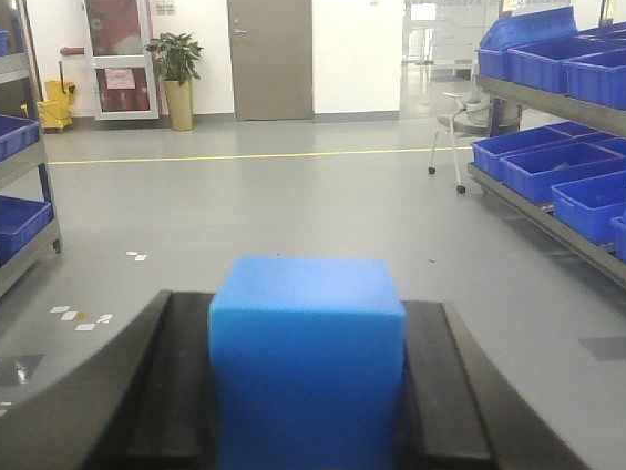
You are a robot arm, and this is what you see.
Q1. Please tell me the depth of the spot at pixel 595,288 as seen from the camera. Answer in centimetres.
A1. About 228.4 cm.

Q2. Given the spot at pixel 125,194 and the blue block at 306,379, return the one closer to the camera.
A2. The blue block at 306,379 is nearer.

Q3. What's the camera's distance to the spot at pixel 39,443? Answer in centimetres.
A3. Around 6.6 cm.

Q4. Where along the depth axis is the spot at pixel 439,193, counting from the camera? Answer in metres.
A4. The camera is 3.462 m from the spot at pixel 439,193.

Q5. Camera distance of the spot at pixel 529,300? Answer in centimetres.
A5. The camera is 220.1 cm from the spot at pixel 529,300.

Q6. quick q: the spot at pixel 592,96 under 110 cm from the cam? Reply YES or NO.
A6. NO.

